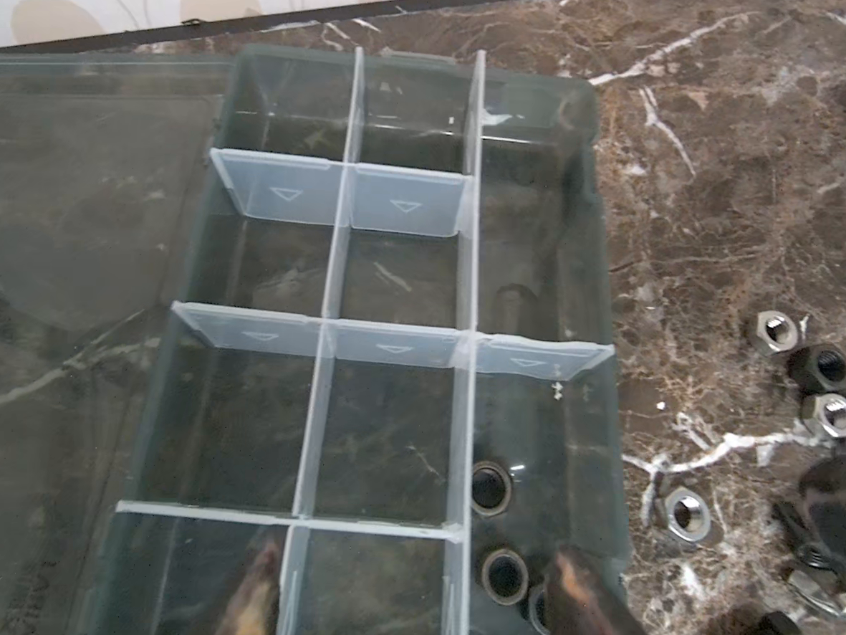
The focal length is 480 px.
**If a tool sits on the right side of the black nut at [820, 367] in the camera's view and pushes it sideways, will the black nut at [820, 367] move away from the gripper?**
no

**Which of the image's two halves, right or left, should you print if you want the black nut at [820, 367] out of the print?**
left

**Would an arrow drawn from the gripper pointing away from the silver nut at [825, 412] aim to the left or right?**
left

